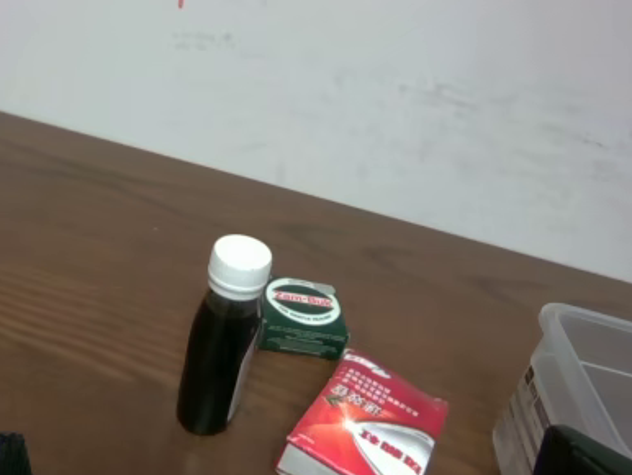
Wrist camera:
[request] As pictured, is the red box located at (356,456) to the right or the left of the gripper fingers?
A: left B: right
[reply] B: right
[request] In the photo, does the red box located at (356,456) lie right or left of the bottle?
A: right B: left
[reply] A: right
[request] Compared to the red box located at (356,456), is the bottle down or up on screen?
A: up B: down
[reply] A: up
